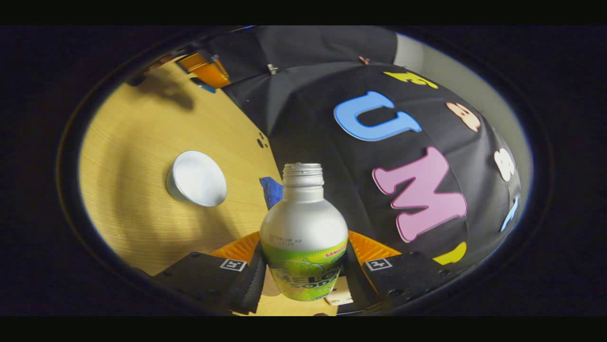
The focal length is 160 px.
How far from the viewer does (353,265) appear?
0.084 metres

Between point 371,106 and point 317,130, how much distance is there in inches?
9.14

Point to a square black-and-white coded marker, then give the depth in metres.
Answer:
[232,264], 0.070 metres

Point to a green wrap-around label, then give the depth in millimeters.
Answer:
[303,275], 90 millimeters

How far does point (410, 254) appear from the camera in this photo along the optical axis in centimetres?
7.1

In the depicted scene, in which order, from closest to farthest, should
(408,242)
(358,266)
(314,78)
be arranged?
(358,266)
(408,242)
(314,78)

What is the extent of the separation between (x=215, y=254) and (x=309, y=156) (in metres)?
0.461

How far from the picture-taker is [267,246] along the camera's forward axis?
9.3 centimetres

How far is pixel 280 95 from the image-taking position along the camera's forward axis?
55.3 centimetres

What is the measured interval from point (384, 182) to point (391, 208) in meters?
0.091

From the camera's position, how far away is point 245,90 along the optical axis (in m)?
0.541

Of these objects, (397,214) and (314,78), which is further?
(314,78)

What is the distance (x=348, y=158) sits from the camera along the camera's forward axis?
458mm

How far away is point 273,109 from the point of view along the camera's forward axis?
0.579m

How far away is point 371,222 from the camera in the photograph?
0.394m

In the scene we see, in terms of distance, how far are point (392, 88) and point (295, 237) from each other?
2.252ft

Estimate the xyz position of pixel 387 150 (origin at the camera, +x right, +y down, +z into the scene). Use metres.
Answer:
(0.261, -0.087, 0.415)

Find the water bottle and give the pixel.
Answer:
[303, 209]

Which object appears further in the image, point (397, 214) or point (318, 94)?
point (318, 94)

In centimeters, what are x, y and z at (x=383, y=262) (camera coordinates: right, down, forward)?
(5.0, 6.3, 7.0)
